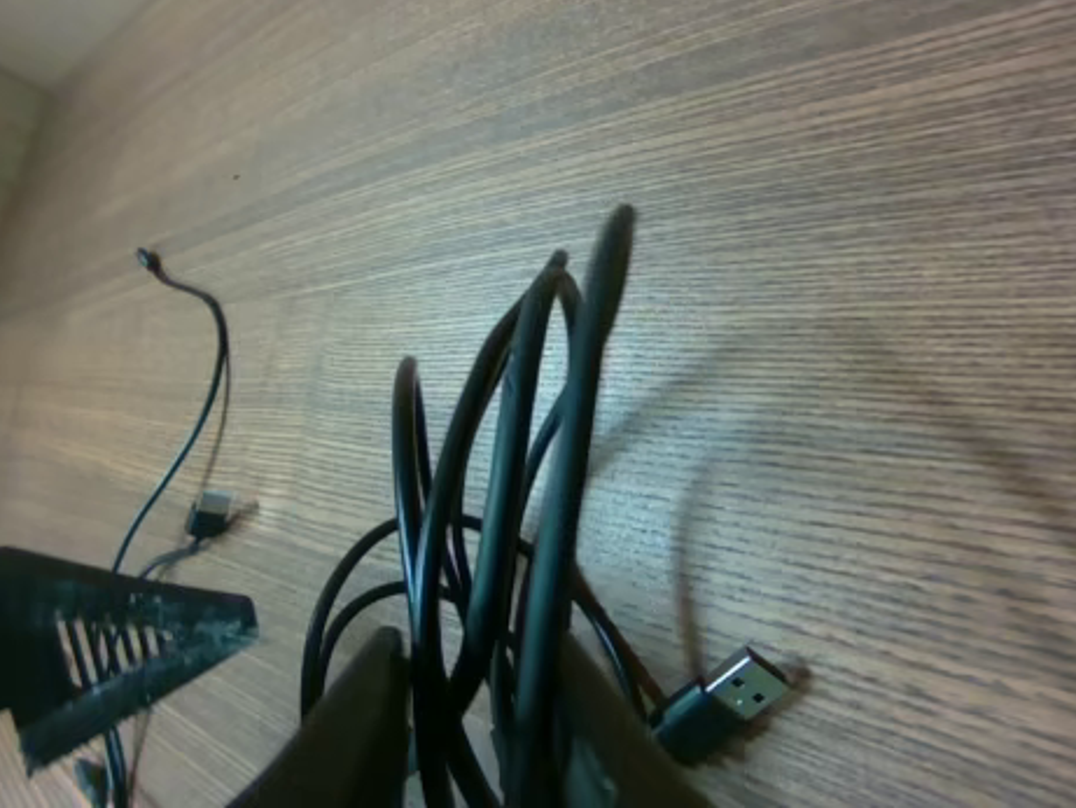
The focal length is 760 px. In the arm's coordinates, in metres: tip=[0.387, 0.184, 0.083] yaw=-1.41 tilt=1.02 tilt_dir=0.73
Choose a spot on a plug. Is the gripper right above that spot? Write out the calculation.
Plug: pixel (713, 706)
Where the gripper would land: (756, 673)
Error right in the image ≈ -0.009 m
Error up in the image ≈ -0.008 m
Image right, in the arm's axes = (cos(yaw), sin(yaw)) = (cos(-1.41), sin(-1.41)) = (0.160, -0.987)
Image up, in the arm's axes = (-sin(yaw), cos(yaw)) = (0.987, 0.160)
Move = error right × image right + error up × image up = -0.009 × (0.160, -0.987) + (-0.008) × (0.987, 0.160) = (-0.009, 0.008) m
New position = tip + move = (0.387, 0.184) + (-0.009, 0.008) = (0.378, 0.192) m
Distance to move = √((-0.009)² + 0.008²) = 0.012 m
Lined up (within 0.02 m)? 0.012 < 0.02, so yes
